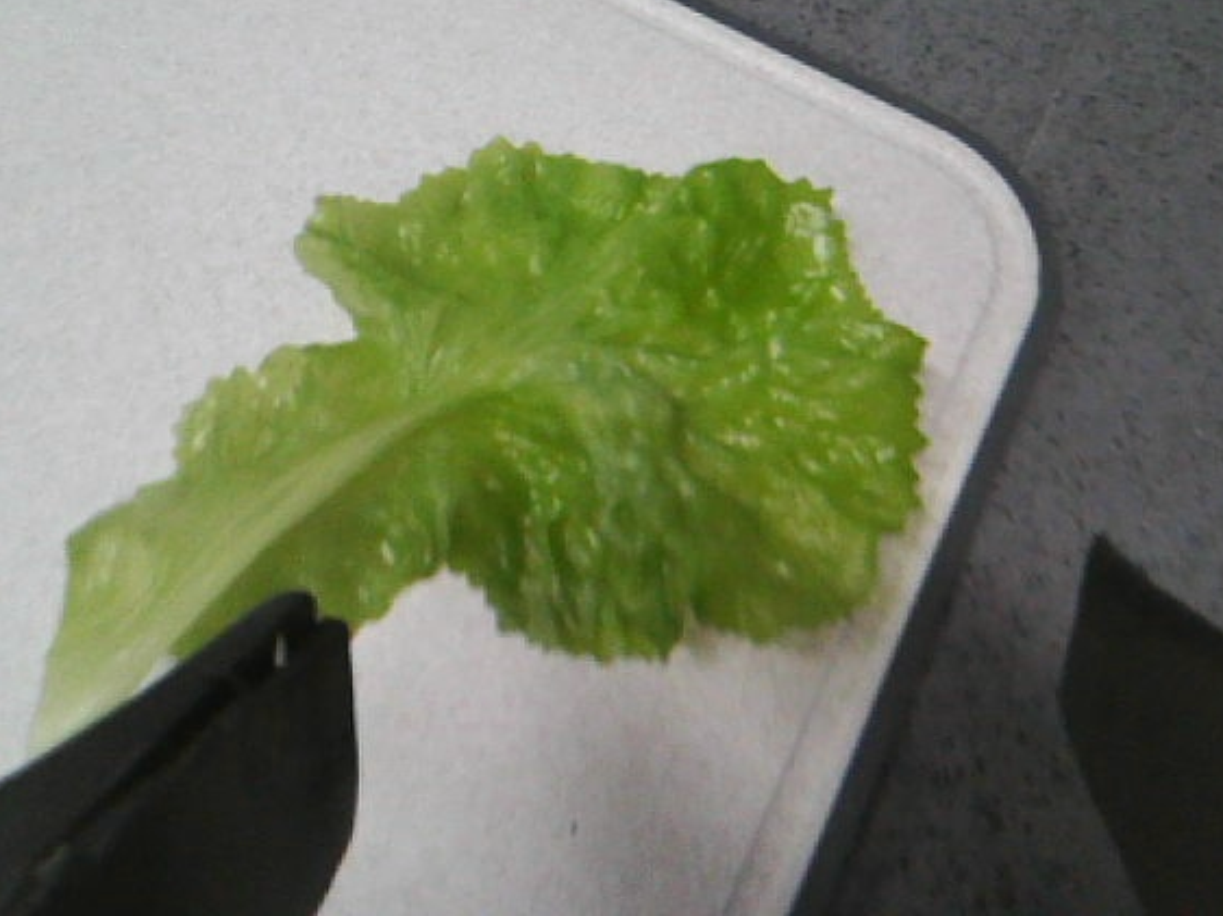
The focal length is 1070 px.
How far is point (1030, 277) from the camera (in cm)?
24.6
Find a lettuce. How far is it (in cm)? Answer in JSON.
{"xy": [619, 394], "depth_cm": 19.8}
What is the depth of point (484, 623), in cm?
20.1
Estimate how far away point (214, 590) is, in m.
0.175
